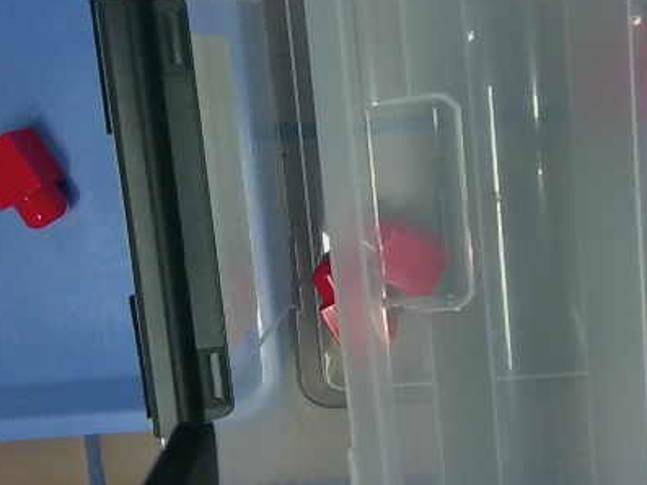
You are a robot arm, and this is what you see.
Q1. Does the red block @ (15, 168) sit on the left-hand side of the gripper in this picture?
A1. yes

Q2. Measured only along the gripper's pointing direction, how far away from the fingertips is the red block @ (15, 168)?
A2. I'd say 284 millimeters.

